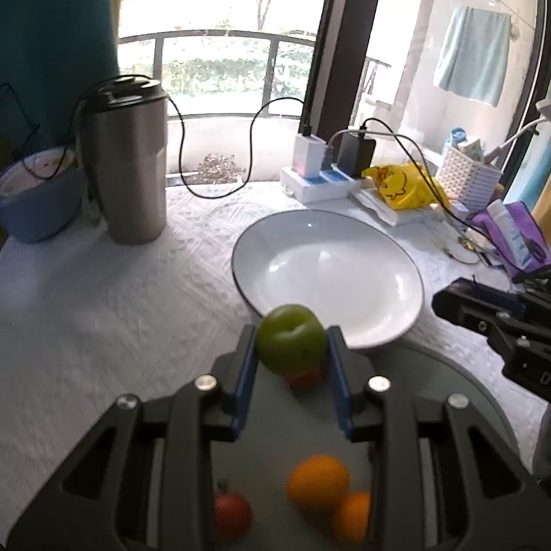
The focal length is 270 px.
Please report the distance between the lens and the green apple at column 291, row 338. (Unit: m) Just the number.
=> 0.103
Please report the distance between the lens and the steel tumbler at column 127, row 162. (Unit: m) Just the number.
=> 0.189
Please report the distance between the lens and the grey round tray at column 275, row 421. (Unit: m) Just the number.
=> 0.153
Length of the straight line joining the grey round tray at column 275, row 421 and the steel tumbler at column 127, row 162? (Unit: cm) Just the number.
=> 23.8
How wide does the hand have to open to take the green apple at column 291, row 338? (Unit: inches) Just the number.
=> 1.2
